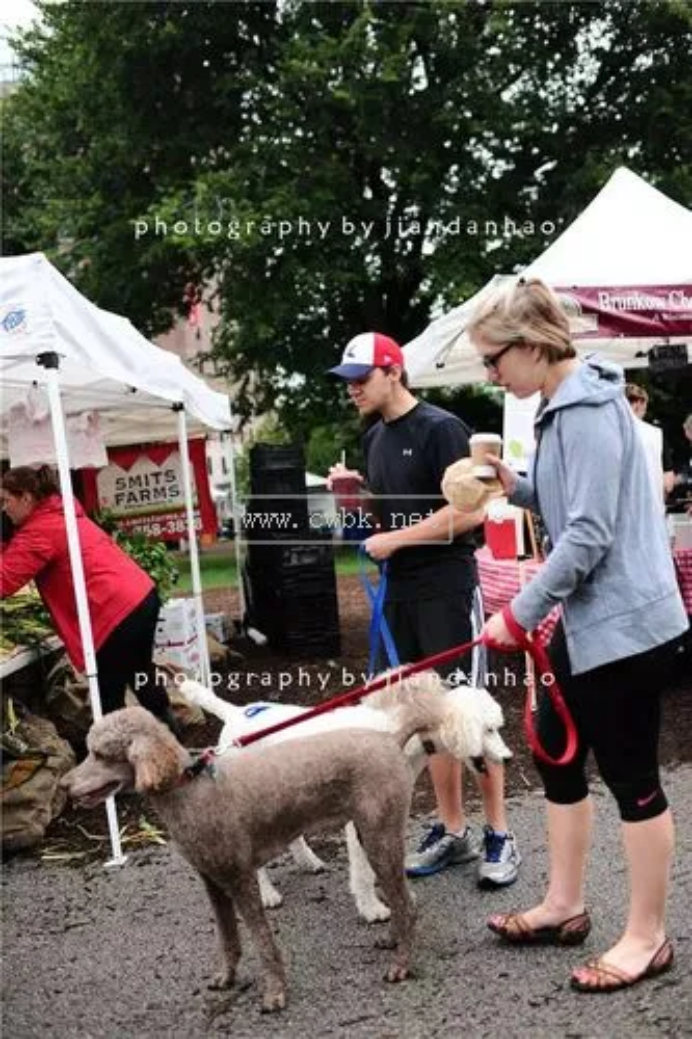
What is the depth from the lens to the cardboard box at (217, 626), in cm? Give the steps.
Edges: (220, 612), (220, 643)
True span across the line of sight ≈ 30.3 cm
Span in pixels = 643 - 612 = 31 px
Focal length ≈ 1060 px
Distance = focal length · true span / span in pixels = 1060 · 30.3 / 31 = 1036.1 cm
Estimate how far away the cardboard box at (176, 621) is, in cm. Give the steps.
Edges: (172, 598), (172, 645)
True span across the line of sight ≈ 33.7 cm
Span in pixels = 645 - 598 = 47 px
Distance = focal length · true span / span in pixels = 1060 · 33.7 / 47 = 760.0 cm
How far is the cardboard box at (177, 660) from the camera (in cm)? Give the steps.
Edges: (153, 659), (200, 659)
True span across the line of sight ≈ 33.2 cm
Span in pixels = 200 - 153 = 47 px
Distance = focal length · true span / span in pixels = 1060 · 33.2 / 47 = 748.8 cm
